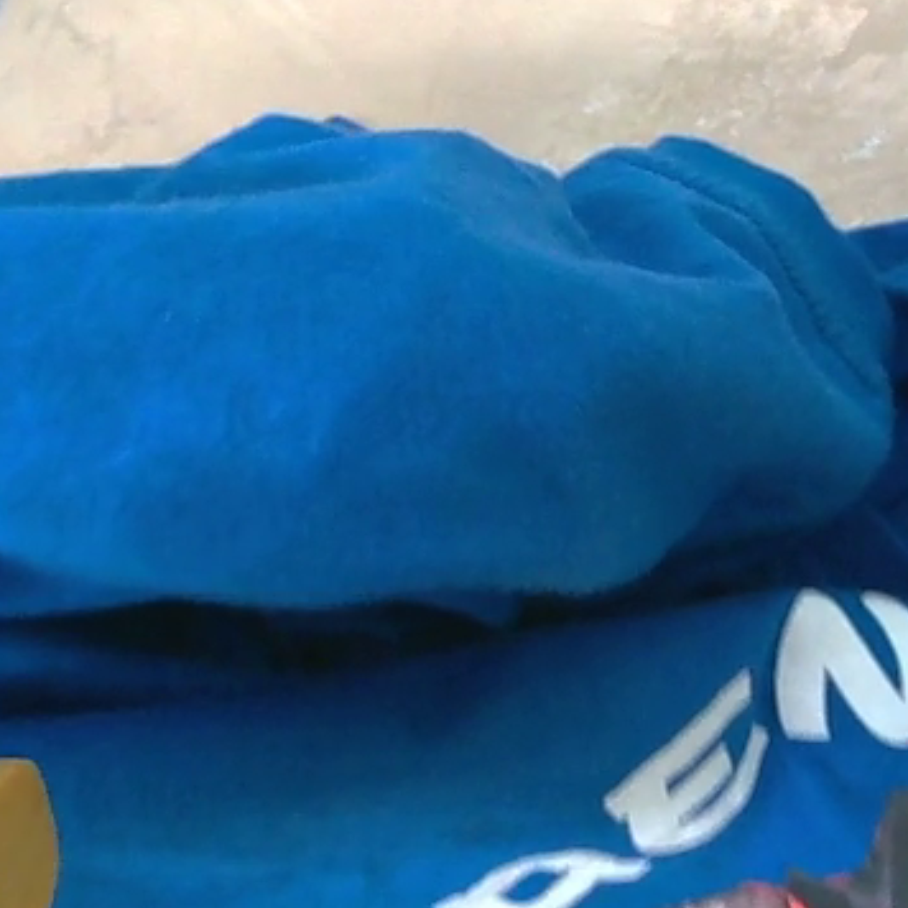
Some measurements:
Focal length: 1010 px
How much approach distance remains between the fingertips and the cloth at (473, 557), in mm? 22
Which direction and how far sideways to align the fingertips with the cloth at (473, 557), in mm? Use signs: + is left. +3
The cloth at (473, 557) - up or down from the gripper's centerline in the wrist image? up
